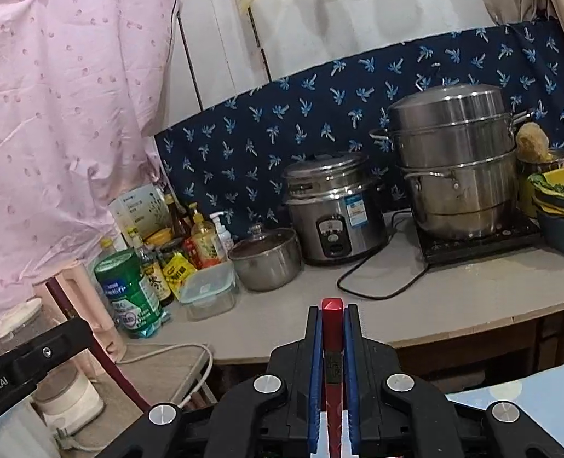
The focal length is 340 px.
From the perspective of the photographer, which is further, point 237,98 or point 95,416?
point 237,98

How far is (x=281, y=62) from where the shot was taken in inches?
42.57

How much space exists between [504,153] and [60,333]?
75.2 cm

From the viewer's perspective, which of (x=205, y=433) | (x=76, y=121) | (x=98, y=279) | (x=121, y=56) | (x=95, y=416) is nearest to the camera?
(x=205, y=433)

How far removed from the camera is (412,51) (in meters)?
0.85

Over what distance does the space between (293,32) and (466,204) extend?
830 millimetres

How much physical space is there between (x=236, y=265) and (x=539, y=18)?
120.4cm

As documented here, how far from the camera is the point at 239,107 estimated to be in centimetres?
106.3

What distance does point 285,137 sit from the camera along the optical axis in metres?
1.06

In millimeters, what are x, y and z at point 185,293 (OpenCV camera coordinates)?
(-249, 162, 833)

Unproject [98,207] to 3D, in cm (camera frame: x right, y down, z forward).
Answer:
(-58.8, -7.0, 96.6)

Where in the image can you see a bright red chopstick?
(332, 347)

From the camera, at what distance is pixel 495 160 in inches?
22.66

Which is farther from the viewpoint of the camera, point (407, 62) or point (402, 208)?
point (402, 208)

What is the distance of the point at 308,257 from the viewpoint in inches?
35.64

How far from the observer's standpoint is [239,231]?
1.25m

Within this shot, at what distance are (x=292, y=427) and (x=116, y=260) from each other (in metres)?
0.84

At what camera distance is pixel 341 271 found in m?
0.83
